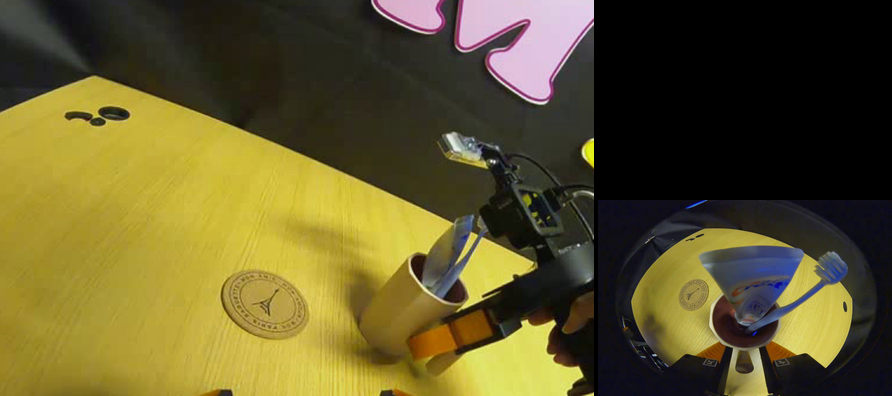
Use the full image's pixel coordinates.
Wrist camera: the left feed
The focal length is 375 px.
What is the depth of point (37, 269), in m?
0.26
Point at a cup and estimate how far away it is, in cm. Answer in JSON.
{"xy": [404, 307], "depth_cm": 34.5}
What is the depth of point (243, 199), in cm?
50.1
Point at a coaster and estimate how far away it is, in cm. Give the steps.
Pixel: (264, 303)
Edge pixels: (223, 287), (306, 323)
Size in the image = sqrt((306 - 223)**2 + (323 - 287)**2) = 90 px
Actual size ~ 9.1 cm
Distance from the camera = focal length * actual size / size in the image = 375 * 9.1 / 90 = 37.9 cm
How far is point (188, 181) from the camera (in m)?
0.47
